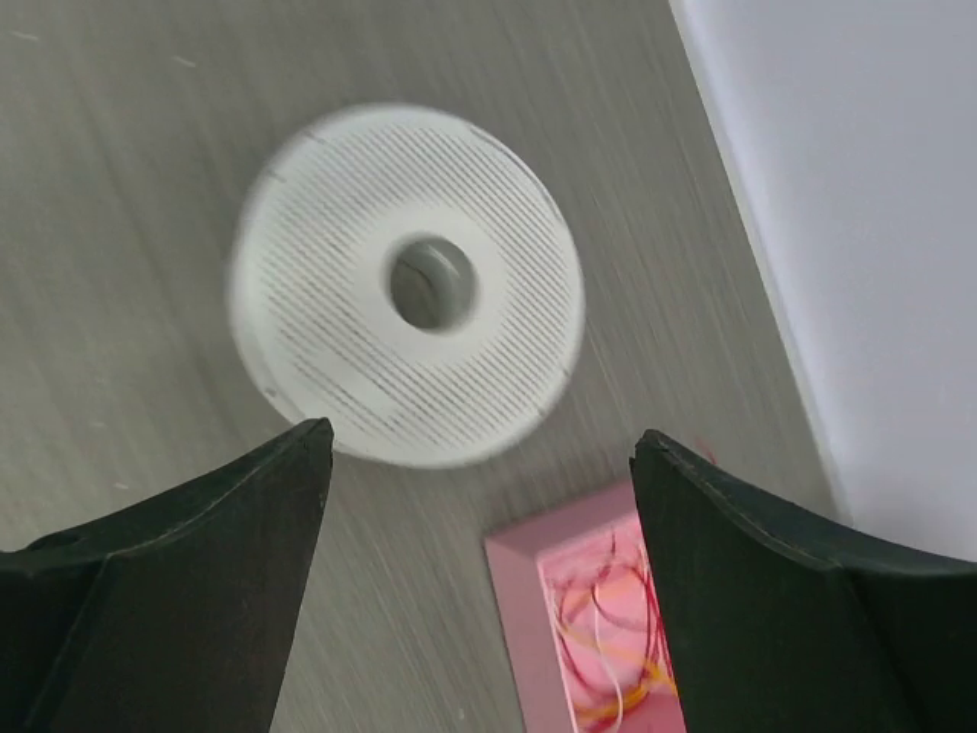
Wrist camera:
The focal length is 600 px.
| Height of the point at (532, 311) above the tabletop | 6.7cm |
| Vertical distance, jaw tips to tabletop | 23.2cm |
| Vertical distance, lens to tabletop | 36.7cm |
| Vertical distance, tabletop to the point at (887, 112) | 12.2cm |
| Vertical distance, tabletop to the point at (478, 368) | 6.7cm |
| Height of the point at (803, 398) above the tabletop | 0.0cm |
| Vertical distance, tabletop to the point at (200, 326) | 0.0cm |
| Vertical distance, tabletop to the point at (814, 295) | 2.0cm |
